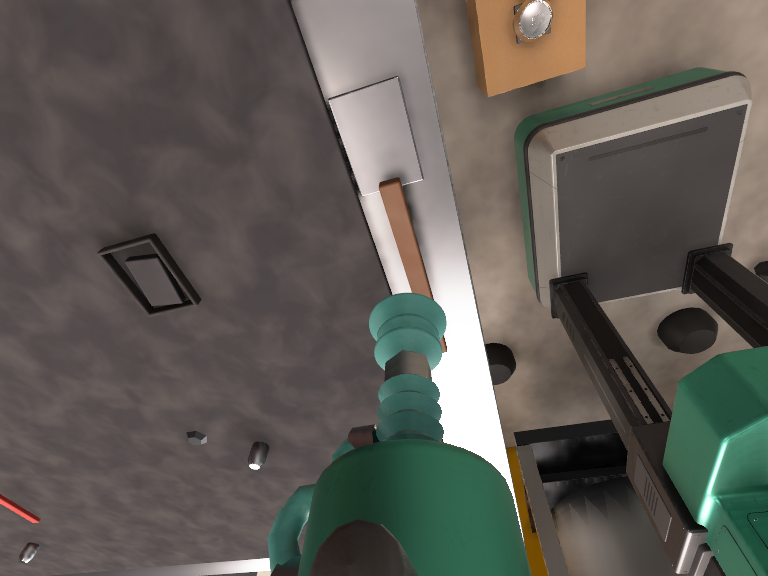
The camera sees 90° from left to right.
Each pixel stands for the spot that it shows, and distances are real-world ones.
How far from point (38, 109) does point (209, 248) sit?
15.7 centimetres

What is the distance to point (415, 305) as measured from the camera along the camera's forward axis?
116 mm

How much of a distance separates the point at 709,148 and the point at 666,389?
1210 millimetres

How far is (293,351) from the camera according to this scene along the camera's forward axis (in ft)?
1.42

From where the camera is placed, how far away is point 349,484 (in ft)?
0.21

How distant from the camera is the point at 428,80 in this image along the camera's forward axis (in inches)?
11.02

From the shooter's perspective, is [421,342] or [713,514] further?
[713,514]

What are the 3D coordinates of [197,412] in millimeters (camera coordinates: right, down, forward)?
(-244, 163, 505)

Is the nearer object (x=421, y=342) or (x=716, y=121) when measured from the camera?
(x=421, y=342)

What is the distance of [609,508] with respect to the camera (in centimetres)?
121.2

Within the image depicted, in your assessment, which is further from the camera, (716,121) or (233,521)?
(716,121)

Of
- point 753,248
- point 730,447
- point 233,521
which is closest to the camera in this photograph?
point 730,447

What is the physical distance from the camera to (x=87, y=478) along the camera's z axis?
2.022 feet

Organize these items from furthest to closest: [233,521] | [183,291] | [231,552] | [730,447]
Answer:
1. [231,552]
2. [233,521]
3. [730,447]
4. [183,291]

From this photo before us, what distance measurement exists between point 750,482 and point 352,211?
0.58 meters

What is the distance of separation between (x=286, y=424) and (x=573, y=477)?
117.2cm

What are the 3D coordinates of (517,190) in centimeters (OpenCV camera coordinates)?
(41.3, -30.2, 119.3)

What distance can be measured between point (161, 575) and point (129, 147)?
98.9cm

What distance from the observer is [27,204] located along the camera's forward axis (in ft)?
1.12

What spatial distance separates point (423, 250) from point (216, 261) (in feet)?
0.65

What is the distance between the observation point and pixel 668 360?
1573mm

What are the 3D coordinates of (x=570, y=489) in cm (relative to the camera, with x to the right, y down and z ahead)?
(63.5, 68.6, 131.2)

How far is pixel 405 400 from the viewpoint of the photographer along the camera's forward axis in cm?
9.1
